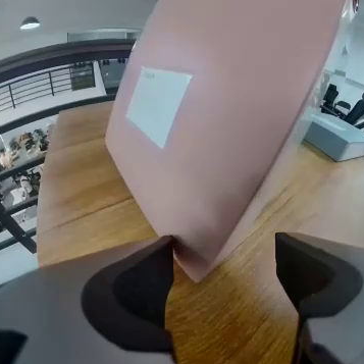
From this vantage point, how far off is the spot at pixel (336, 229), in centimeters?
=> Its depth is about 13.3 cm.
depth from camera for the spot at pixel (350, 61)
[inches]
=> The depth is 68.5 in.
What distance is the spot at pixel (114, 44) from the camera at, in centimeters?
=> Close to 46.0 cm.
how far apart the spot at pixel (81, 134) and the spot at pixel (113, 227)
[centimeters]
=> Somewhere around 26.6 cm.
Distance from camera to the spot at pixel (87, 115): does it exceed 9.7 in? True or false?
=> True.
